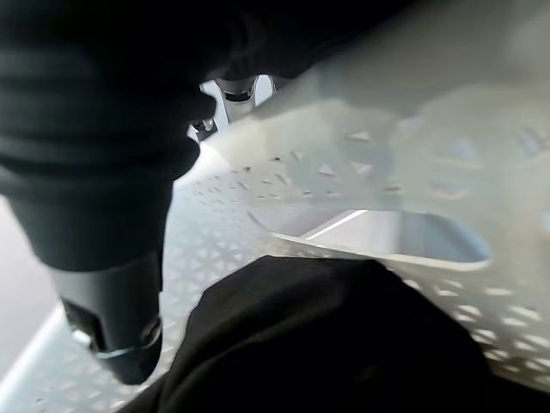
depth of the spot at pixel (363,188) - 11 centimetres
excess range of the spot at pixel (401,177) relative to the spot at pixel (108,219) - 3 centimetres
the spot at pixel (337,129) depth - 10 centimetres
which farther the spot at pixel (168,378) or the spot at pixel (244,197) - the spot at pixel (244,197)
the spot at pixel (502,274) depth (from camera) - 9 centimetres
